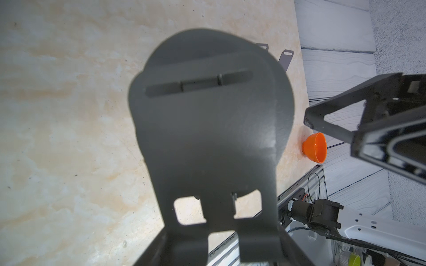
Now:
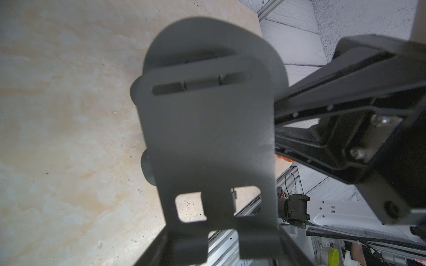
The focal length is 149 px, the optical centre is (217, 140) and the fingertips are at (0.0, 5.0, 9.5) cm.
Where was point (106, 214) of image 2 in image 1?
[130, 214]
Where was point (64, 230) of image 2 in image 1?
[93, 229]
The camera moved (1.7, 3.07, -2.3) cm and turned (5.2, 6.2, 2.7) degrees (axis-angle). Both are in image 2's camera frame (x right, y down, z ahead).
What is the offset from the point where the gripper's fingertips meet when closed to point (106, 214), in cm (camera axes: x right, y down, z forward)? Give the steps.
Match in image 1: (130, 214)
Lens distortion: small
Corrected for the turn = (130, 214) rotated by (-5.2, -6.2, -2.7) degrees = (106, 243)
Shift in y = 243 - 214 = 29 px
Pixels from centre = 243 - 140 = 103 px
Depth = (focal length × move down - pixels from centre × move ahead) / shift = (149 × 3.07 - 103 × (-2.3)) / 29 = (457.43 - (-236.9)) / 29 = 694.33 / 29 = 23.9 cm
Right of the camera ≈ -18.0 cm
Down from the camera ≈ 11.0 cm
Offset = (right, down, depth) - fingertips = (-18.0, 11.0, 23.9) - (0.0, 5.0, 9.5) = (-18.0, 6.0, 14.4) cm
Between the fingers? no
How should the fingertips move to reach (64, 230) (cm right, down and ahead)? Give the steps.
Match in image 1: (93, 229)
Lens distortion: small
Corrected for the turn = (93, 229) rotated by (-5.2, -6.2, -2.7) degrees = (58, 267)
Shift in y = 267 - 230 = 37 px
Pixels from centre = 267 - 140 = 127 px
Depth = (focal length × move down - pixels from centre × move ahead) / shift = (149 × 3.07 - 127 × (-2.3)) / 37 = (457.43 - (-292.1)) / 37 = 749.53 / 37 = 20.3 cm
Right of the camera ≈ -21.0 cm
Down from the camera ≈ 11.5 cm
Offset = (right, down, depth) - fingertips = (-21.0, 11.5, 20.3) - (0.0, 5.0, 9.5) = (-21.0, 6.5, 10.8) cm
Between the fingers? no
